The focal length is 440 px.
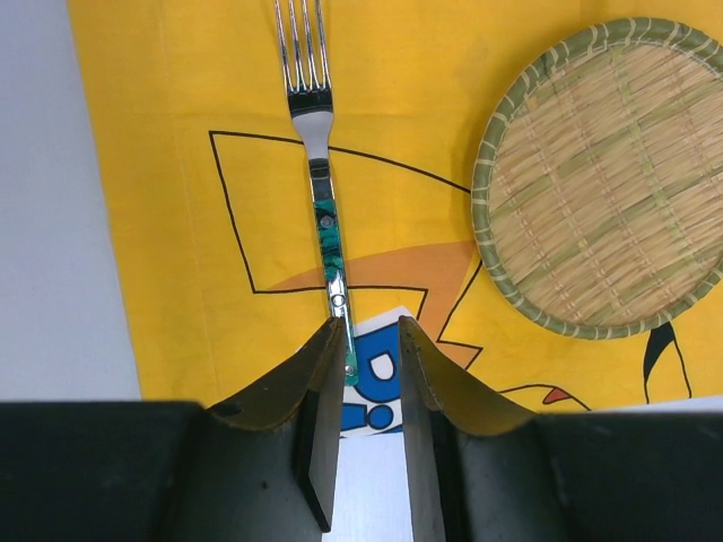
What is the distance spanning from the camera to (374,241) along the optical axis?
0.26 metres

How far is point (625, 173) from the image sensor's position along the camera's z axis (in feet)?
0.85

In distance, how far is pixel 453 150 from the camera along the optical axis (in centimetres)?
24.9

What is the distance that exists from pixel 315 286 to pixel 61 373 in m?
0.16

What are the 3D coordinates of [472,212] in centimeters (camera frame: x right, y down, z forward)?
(5.8, -3.2, 24.2)

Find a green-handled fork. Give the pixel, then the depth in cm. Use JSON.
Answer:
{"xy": [325, 215], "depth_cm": 24.4}

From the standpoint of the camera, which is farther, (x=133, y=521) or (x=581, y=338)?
(x=581, y=338)

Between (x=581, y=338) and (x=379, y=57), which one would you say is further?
(x=581, y=338)

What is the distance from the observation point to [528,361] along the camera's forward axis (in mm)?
289

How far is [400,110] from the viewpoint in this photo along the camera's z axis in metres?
0.24

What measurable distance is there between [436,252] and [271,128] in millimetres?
116

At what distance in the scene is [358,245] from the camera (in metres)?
0.26

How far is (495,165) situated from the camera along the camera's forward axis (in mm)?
239

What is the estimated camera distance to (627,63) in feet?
0.78

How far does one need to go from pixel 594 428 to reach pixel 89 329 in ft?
0.92

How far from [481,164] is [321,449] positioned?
190mm

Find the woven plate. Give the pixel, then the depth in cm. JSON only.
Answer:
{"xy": [604, 181], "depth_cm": 25.9}

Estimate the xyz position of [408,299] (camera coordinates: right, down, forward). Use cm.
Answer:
(2.5, 1.7, 26.8)

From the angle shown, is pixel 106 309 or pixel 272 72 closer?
pixel 272 72
